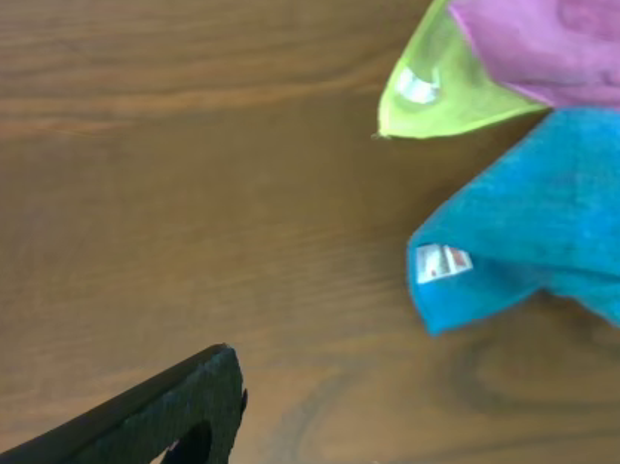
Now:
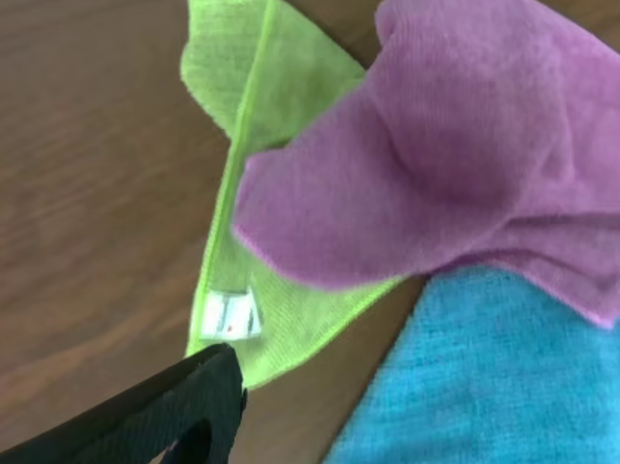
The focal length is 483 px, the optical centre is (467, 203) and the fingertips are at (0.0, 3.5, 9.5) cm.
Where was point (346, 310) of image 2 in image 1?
[491, 114]
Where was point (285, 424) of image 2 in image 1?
[425, 173]
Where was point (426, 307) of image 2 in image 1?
[549, 123]
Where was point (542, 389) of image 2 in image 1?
out of view
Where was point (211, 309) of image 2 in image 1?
[404, 77]
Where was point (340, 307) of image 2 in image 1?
[487, 110]
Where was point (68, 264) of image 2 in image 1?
[314, 38]
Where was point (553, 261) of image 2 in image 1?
out of view
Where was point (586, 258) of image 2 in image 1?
out of view
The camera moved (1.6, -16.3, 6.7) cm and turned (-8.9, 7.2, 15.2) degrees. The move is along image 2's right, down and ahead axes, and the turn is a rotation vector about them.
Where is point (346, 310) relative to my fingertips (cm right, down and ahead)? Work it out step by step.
In image 1: (491, 114)
Lens distortion: small
Corrected for the turn = (491, 114) rotated by (8.9, -7.2, -15.2) degrees = (395, 38)
Shift in y = 38 - 310 = -272 px
Pixels from centre = 38 - 203 = -165 px
Depth = (focal length · move down - pixels from centre · move ahead) / shift = (483 · (-16.3) - (-165) · 6.7) / (-272) = (-7872.9 - (-1105.5)) / (-272) = -6767.4 / (-272) = 24.9 cm
Right of the camera = (x - centre x) · depth / focal length = (346 - 467) · 24.9 / 483 = -6.2 cm
Down from the camera = (y - centre y) · depth / focal length = (310 - 203) · 24.9 / 483 = 5.5 cm
From the fingertips = (right, down, depth) - fingertips = (-6.2, 5.5, 24.9) - (0.0, 3.5, 9.5) = (-6.2, 2.0, 15.4) cm
Would the fingertips close on that exact spot? no
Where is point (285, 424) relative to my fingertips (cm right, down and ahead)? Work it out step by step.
In image 1: (425, 173)
Lens distortion: small
Corrected for the turn = (425, 173) rotated by (8.9, -7.2, -15.2) degrees = (345, 117)
Shift in y = 117 - 424 = -307 px
Pixels from centre = 117 - 203 = -86 px
Depth = (focal length · move down - pixels from centre · move ahead) / shift = (483 · (-16.3) - (-86) · 6.7) / (-307) = (-7872.9 - (-576.2)) / (-307) = -7296.7 / (-307) = 23.8 cm
Right of the camera ≈ -9.0 cm
Down from the camera ≈ 11.0 cm
From the fingertips = (right, down, depth) - fingertips = (-9.0, 11.0, 23.8) - (0.0, 3.5, 9.5) = (-9.0, 7.5, 14.3) cm
Would the fingertips close on that exact spot? no
